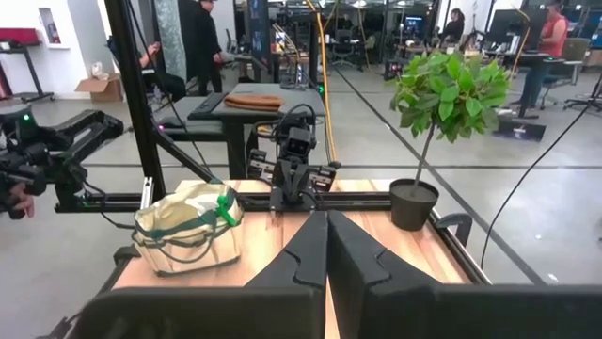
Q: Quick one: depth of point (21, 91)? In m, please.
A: 4.855 m
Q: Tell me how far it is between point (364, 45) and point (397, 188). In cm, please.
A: 621.2 cm
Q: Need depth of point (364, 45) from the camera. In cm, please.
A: 629.5 cm
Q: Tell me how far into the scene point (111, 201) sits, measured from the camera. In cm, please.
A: 85.4 cm
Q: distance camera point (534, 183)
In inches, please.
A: 110.4 in
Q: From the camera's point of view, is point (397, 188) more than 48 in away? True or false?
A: false
